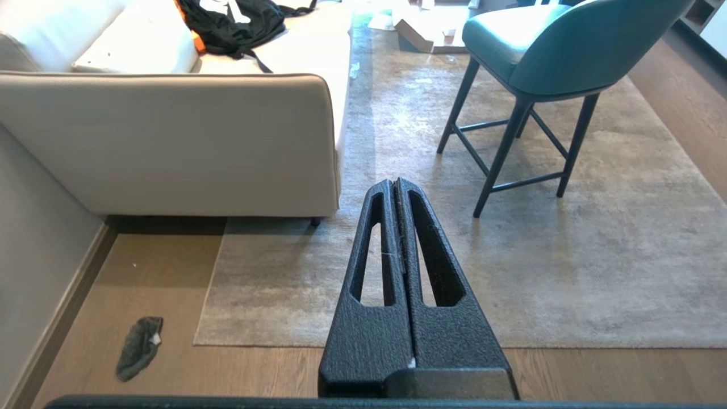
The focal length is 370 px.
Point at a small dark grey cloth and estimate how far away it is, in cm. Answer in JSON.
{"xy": [138, 348], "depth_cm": 109.5}
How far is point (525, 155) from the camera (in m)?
1.606
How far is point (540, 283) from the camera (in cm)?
123.7
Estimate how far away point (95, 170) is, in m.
1.048
